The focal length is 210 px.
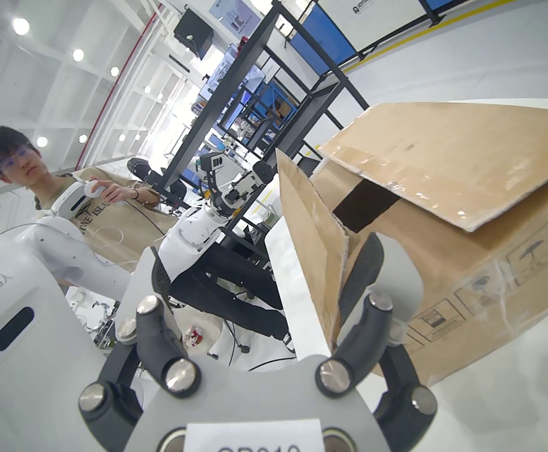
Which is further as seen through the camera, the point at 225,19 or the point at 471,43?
the point at 225,19

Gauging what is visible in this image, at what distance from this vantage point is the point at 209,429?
0.155 feet

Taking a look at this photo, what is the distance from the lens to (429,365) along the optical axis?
0.192m

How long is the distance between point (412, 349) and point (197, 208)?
51.5 cm

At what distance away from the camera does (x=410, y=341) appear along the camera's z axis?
16.5 cm

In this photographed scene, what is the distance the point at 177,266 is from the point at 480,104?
0.658m

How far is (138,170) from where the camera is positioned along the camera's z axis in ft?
5.257

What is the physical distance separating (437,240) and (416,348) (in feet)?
0.311

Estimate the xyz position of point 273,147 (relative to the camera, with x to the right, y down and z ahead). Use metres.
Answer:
(0.007, -0.386, 1.051)

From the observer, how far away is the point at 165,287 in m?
0.100

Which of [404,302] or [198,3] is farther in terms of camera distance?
[198,3]

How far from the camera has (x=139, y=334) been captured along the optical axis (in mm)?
69

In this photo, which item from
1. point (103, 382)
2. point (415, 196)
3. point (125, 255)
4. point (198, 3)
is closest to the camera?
point (103, 382)

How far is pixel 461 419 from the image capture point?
190 millimetres

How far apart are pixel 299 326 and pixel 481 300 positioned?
0.334 m

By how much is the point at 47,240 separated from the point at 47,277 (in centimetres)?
13.5

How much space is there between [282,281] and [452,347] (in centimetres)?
40.0

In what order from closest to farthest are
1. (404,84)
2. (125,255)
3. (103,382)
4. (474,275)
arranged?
1. (103,382)
2. (474,275)
3. (125,255)
4. (404,84)

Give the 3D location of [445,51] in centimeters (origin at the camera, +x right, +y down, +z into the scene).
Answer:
(147.5, -146.7, 158.1)

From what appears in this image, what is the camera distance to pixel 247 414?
5.1 centimetres

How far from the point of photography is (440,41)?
1.715 meters

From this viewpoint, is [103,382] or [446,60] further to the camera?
[446,60]

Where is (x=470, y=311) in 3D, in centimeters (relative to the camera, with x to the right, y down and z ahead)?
(15.2, 6.7, 15.0)
